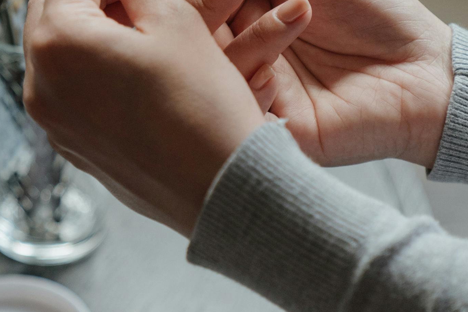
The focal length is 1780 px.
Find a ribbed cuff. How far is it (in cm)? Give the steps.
Location: (288, 227)
Endpoints: (223, 170), (352, 285)
Apparent size = √((352 − 223)² + (285 − 170)²) = 173 px
Actual size ≈ 5.9 cm
Distance from the camera = focal length × actual size / apparent size = 1780 × 5.9 / 173 = 60.7 cm
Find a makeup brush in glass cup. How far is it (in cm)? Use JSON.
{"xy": [13, 140], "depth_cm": 83.2}
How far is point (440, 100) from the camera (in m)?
0.73
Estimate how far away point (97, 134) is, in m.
0.65
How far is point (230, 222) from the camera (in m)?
0.61
